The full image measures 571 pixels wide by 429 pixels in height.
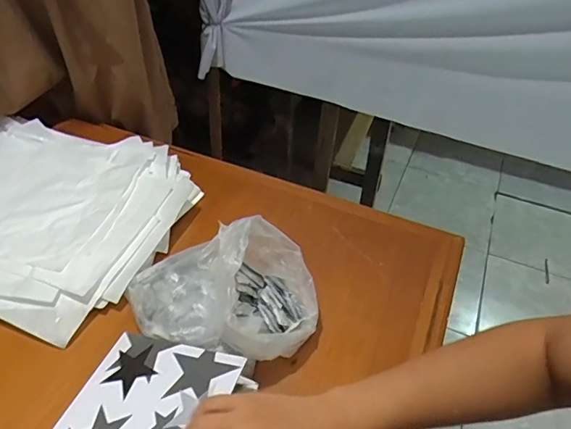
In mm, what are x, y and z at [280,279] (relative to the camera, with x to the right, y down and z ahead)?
(-6, 83, 599)

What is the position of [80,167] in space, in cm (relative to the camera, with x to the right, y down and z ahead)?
(-33.1, -7.7, 75.2)

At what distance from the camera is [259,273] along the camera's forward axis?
606 mm

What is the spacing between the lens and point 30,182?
0.73m

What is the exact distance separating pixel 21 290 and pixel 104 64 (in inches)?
17.19

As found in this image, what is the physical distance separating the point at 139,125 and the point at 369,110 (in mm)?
519

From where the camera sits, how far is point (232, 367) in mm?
410

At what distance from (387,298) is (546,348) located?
1.018ft

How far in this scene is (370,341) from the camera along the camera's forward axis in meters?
0.63

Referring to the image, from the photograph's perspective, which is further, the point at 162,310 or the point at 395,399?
the point at 162,310

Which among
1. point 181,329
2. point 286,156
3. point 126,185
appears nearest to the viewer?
point 181,329

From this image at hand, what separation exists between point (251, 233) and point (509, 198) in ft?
5.21

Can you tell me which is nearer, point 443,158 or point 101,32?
point 101,32

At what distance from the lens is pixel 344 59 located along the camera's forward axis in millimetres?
1015

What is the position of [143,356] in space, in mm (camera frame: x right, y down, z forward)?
(-135, 134, 441)

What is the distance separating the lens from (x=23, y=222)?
0.68m

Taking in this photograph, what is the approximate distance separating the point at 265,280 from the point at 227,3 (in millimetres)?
676

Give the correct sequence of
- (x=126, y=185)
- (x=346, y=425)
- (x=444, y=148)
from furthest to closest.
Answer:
(x=444, y=148) → (x=126, y=185) → (x=346, y=425)

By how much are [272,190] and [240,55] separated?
1.518 feet

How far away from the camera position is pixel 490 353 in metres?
0.36

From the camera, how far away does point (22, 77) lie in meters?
0.79

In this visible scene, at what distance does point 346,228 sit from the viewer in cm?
72.6

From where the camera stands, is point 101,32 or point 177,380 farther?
point 101,32
